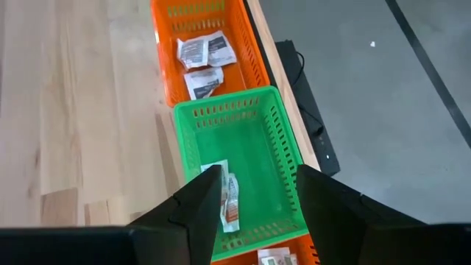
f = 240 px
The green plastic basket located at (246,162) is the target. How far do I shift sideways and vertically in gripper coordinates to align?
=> Left: 3 millimeters, then down: 79 millimeters.
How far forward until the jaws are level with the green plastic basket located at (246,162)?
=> 161 millimeters.
